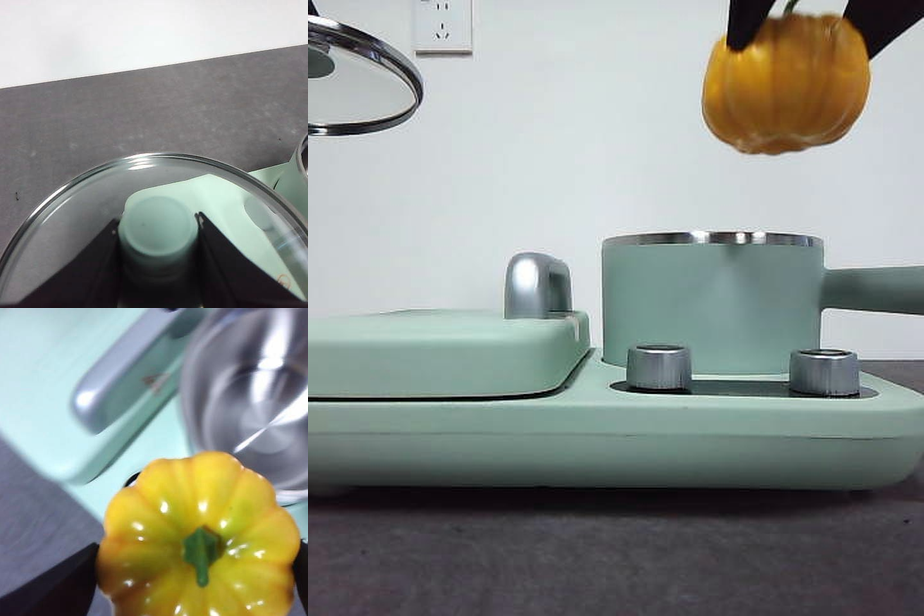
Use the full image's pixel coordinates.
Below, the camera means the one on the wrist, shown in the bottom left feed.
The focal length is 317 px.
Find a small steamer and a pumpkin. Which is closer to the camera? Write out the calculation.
Small steamer: pixel (296, 392), depth ≈ 28.3 cm
Pumpkin: pixel (199, 547), depth ≈ 9.1 cm
Depths: 9.1 < 28.3
Closer to the camera: pumpkin
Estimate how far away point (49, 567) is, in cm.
34.0
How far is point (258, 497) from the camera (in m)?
0.105
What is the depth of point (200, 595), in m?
0.095
